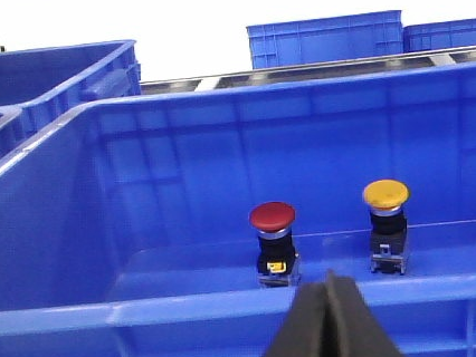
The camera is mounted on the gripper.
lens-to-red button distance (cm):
46
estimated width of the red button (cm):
4
